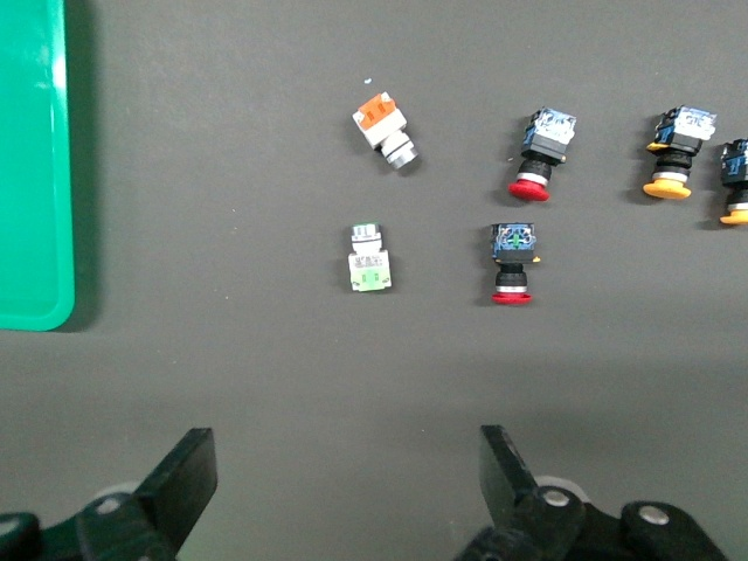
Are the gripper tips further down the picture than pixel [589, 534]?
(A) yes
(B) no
B
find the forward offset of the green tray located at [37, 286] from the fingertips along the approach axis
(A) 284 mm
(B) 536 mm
A
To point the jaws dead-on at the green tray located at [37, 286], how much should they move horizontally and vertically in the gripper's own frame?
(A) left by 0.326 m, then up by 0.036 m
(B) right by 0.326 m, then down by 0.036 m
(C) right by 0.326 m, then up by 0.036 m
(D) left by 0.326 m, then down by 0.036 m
A
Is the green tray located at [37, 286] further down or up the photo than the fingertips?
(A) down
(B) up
B
